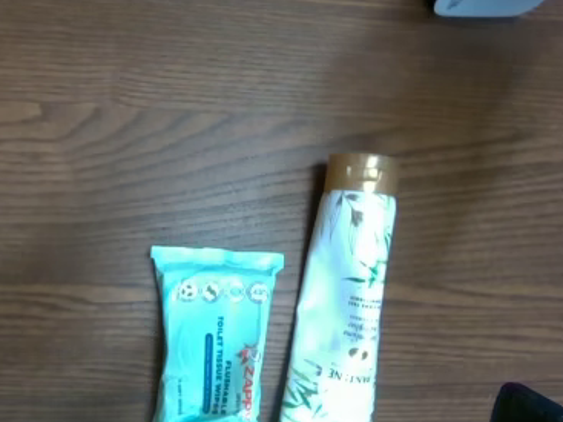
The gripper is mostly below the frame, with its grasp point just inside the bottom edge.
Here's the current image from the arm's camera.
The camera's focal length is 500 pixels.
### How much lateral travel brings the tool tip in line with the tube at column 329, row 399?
It comes to 6.9 cm right.

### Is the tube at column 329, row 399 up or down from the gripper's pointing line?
You'd move down.

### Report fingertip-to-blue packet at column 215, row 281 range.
The blue packet is 22.4 cm away.

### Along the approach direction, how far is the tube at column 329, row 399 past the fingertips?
Still 16.7 cm.

